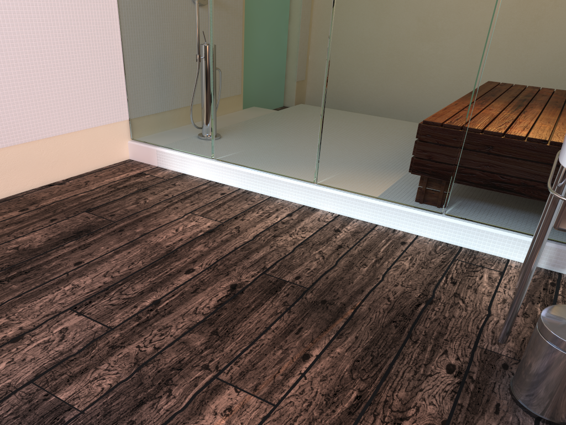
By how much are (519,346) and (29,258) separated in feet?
6.28

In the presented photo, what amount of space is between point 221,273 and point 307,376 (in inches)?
26.0

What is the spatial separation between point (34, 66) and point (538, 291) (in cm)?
261

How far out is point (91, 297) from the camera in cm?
180

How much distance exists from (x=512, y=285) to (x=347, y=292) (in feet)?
2.31

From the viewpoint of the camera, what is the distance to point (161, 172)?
3042 millimetres

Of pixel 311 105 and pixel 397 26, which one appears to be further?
pixel 311 105

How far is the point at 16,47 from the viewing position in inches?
94.4

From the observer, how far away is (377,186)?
245cm

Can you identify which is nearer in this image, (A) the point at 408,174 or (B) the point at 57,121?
(A) the point at 408,174

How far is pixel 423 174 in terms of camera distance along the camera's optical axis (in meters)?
2.31

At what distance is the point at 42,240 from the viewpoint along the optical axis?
2.17m

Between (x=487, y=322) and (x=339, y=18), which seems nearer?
(x=487, y=322)

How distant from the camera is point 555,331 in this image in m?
1.28

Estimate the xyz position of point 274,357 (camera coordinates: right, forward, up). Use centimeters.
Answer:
(-3, 157, -40)

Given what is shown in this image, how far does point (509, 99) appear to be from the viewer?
2.00 m

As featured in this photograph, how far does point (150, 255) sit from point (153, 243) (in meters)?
0.11

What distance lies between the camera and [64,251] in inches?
82.4

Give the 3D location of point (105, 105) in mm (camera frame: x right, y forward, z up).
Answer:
(-1070, 2958, 761)

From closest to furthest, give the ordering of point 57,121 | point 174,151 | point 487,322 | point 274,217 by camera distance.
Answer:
point 487,322 < point 274,217 < point 57,121 < point 174,151

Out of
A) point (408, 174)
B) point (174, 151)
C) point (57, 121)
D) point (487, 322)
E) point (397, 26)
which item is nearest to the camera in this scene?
point (487, 322)

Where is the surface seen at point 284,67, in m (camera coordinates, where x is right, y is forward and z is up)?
(0.01, 2.46, 0.82)

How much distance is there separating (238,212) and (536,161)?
140 cm
